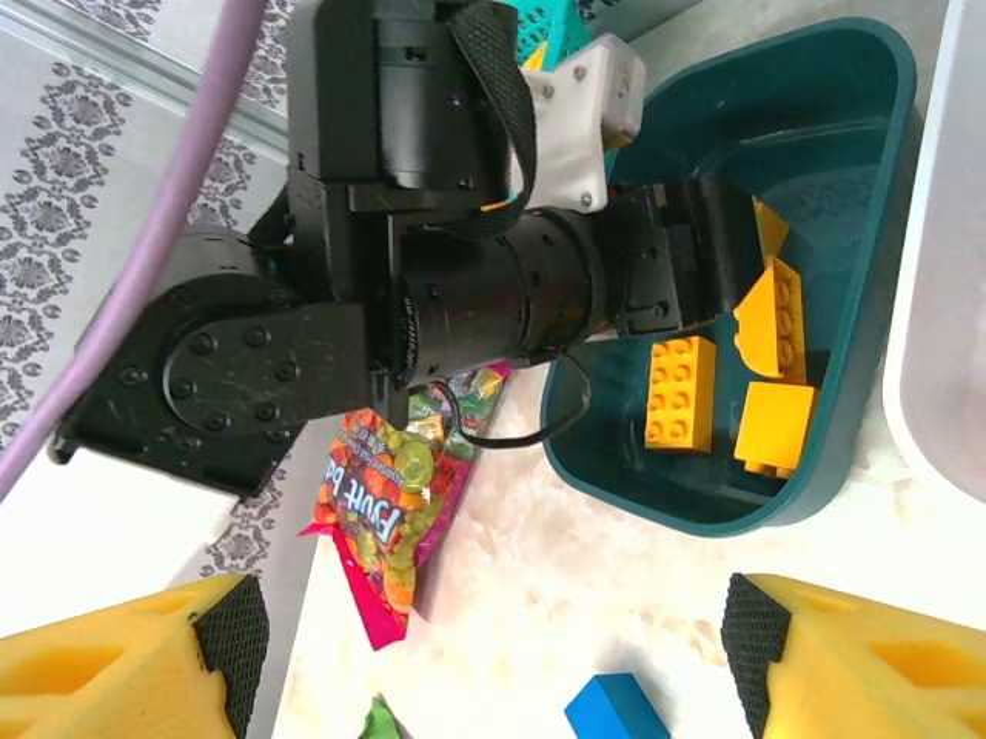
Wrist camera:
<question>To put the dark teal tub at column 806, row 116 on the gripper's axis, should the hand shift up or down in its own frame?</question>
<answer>up</answer>
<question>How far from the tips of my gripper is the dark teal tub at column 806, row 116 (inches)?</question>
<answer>13.6 in</answer>
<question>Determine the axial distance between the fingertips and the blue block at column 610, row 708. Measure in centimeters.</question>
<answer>13.6 cm</answer>
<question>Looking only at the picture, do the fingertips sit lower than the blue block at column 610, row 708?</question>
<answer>no</answer>
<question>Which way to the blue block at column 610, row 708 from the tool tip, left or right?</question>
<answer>right</answer>
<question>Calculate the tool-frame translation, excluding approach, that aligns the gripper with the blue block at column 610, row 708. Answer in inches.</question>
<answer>right: 2.4 in / down: 8.6 in</answer>
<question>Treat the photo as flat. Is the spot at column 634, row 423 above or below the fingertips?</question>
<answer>above</answer>
